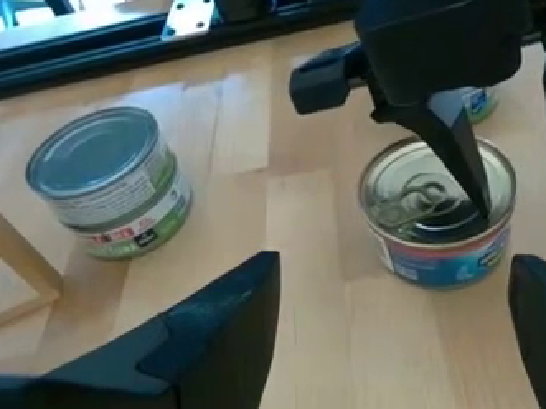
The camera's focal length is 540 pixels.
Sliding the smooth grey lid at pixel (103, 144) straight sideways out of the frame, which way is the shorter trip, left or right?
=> left
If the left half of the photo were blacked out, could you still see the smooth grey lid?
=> no
